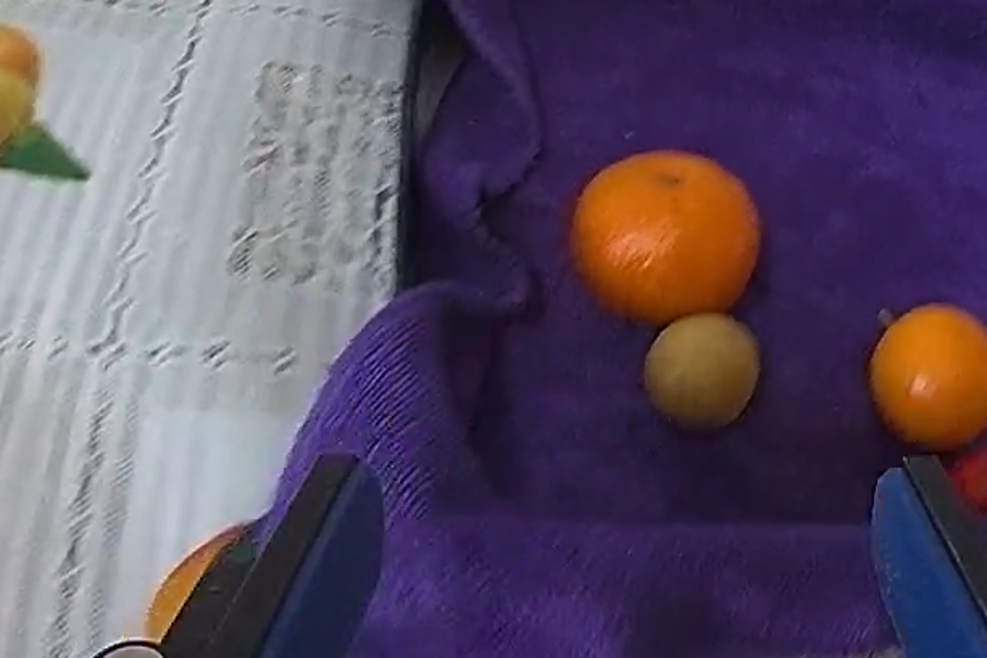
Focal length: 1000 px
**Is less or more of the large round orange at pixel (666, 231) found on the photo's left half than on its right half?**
less

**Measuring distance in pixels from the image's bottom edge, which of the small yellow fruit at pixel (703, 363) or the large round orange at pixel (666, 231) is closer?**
the small yellow fruit

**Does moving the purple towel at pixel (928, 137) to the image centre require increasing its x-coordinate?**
no

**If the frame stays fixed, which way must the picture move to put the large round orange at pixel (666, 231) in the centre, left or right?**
left

